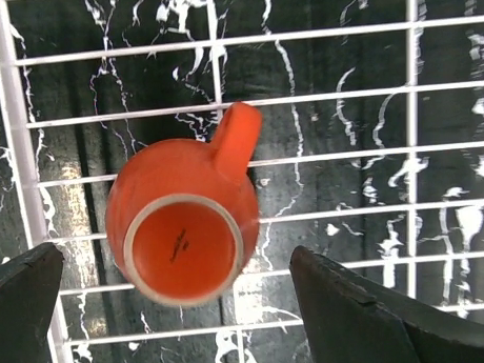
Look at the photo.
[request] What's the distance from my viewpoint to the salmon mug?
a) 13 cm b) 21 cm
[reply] a) 13 cm
